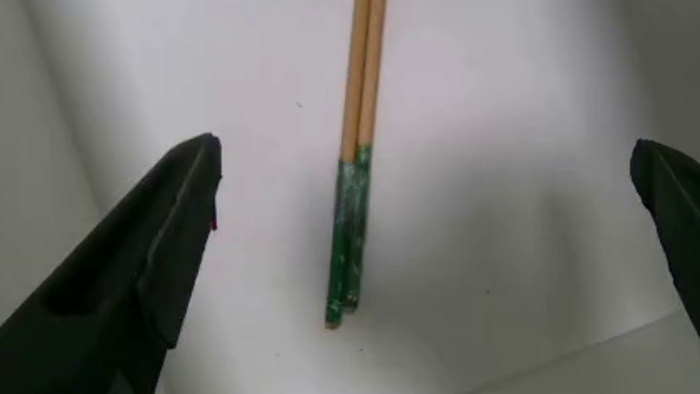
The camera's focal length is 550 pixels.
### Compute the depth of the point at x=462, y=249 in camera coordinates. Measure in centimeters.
26.4 centimeters.

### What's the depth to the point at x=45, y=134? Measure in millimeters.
216 millimeters.

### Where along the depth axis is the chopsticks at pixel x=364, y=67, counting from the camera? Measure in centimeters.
25.2 centimeters.

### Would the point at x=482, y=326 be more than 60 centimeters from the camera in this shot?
No.

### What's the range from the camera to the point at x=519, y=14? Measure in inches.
10.0 inches.

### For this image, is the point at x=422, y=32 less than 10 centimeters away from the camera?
No.

